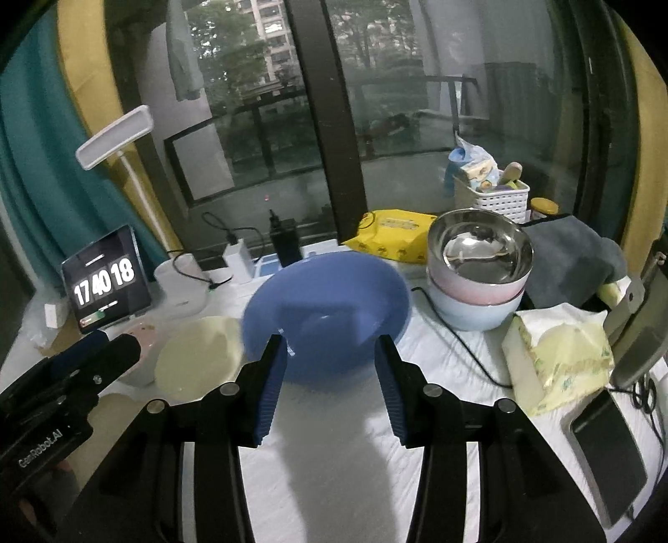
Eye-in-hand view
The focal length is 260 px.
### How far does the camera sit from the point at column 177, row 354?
~25.8 cm

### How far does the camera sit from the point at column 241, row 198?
~54.1 cm

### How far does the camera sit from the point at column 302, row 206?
~57.4 cm

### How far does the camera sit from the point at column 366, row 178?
~50.7 cm

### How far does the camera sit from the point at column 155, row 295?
~45.5 cm

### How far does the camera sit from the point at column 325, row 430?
~21.6 cm

